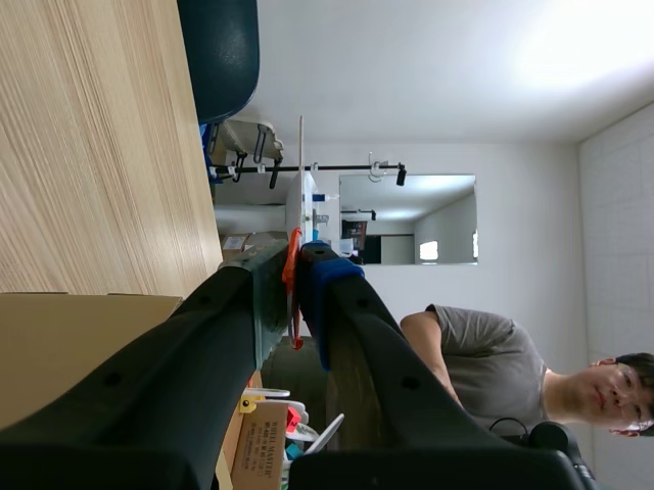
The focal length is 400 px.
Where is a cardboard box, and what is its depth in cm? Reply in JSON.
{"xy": [260, 451], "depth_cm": 67.4}
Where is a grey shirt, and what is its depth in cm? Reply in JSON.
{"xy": [496, 366], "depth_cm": 94.5}
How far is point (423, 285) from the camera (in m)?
2.636
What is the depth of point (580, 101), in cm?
201.2
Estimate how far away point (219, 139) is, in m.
2.114
